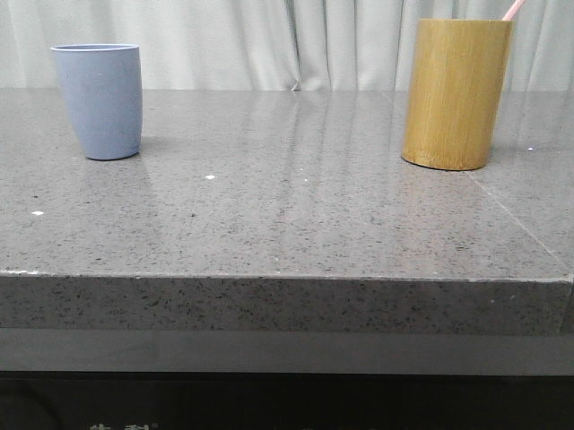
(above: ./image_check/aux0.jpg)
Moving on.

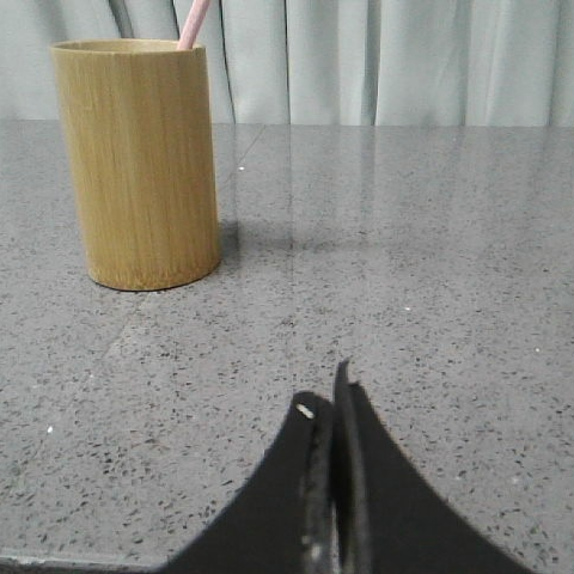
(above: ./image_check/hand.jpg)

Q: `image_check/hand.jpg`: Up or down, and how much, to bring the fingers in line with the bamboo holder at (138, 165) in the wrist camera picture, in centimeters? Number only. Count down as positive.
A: -1.5
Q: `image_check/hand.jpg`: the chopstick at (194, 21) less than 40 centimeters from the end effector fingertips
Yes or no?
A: Yes
